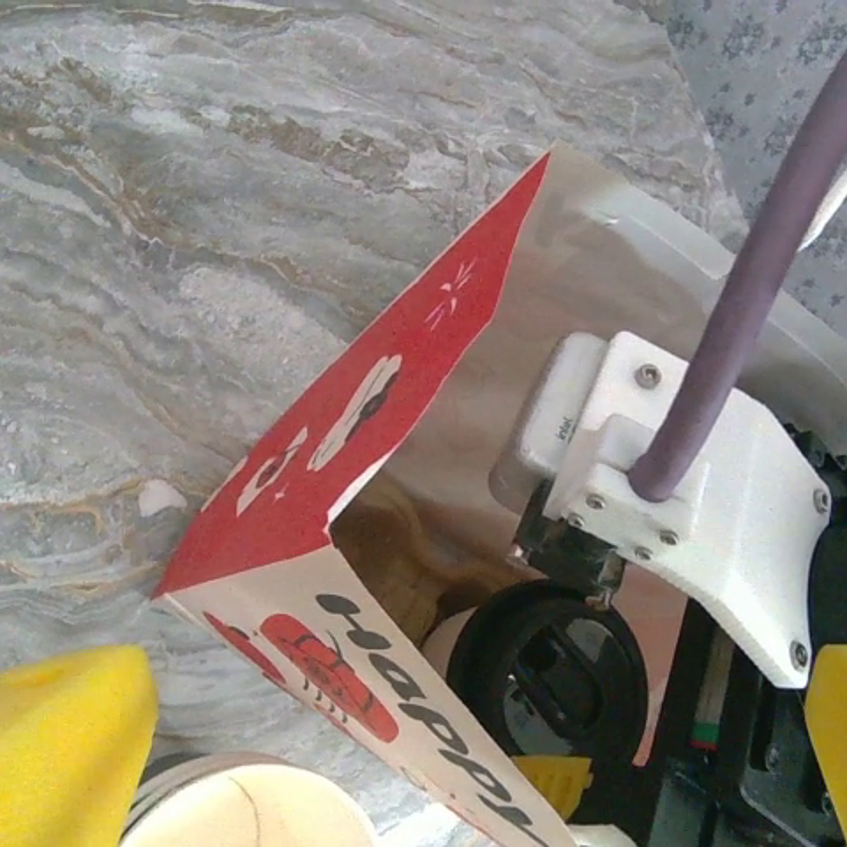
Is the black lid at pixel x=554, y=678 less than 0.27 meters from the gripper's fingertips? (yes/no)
yes
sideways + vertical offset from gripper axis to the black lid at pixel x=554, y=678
0.030 meters to the right / 0.133 meters down
